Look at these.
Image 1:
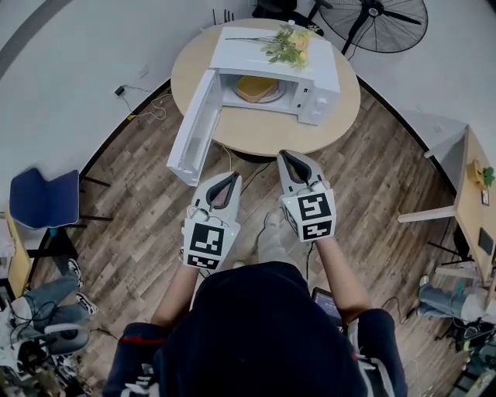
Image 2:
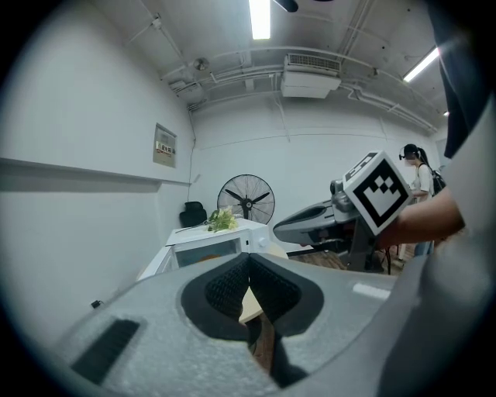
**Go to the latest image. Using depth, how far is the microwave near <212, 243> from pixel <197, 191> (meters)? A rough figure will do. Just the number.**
1.8

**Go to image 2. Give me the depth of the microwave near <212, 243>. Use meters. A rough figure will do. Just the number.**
0.5

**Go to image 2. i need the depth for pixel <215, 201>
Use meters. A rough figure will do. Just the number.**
2.0

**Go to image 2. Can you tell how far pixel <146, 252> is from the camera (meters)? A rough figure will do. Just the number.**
1.1

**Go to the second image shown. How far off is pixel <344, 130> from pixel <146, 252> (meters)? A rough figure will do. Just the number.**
3.8

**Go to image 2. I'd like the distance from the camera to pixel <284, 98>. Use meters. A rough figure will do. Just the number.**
1.9

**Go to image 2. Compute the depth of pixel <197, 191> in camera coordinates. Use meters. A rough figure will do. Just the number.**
2.1

